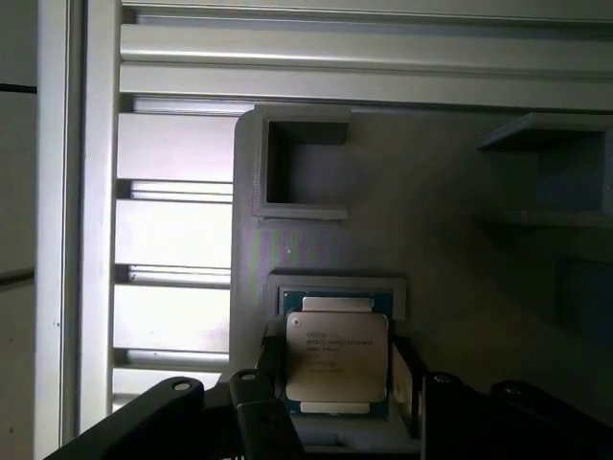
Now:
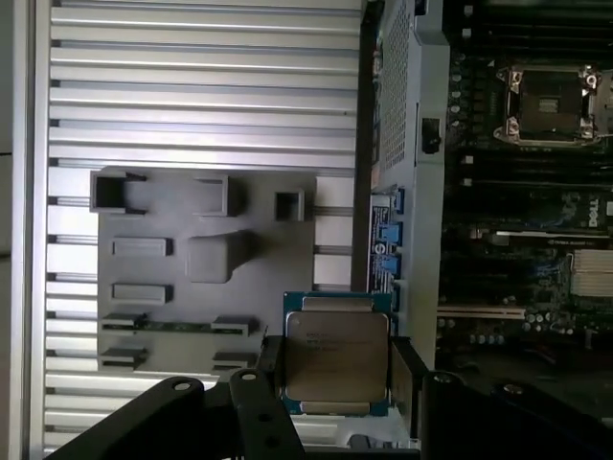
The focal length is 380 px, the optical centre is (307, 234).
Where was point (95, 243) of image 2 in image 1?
[220, 285]
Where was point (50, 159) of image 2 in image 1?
[120, 98]
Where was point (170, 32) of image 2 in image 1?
out of view
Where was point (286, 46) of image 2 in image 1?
out of view
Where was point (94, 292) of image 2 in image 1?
hidden
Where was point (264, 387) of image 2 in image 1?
on the gripper
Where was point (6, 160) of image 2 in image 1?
[22, 103]
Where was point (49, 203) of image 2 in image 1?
[117, 196]
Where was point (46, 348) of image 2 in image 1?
out of view
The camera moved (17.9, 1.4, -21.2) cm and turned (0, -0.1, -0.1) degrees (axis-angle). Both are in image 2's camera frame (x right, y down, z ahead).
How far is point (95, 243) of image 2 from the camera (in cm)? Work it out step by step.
In image 1: (220, 285)
Lens distortion: small
Corrected for the turn = (220, 285) rotated by (0, 0.1, 0.1) degrees = (221, 285)
Parallax in x = 221 - 95 = 126 px
Pixels from centre = 221 - 307 = -86 px
Depth = (focal length · move right - pixels from centre · move ahead) / parallax = (380 · 17.9 - (-86) · (-21.2)) / 126 = (6802 - 1823.2) / 126 = 4978.8 / 126 = 39.5 cm
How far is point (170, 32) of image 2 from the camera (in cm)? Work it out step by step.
In image 1: out of view, so can't triangulate
Estimated depth ≈ 37.9 cm
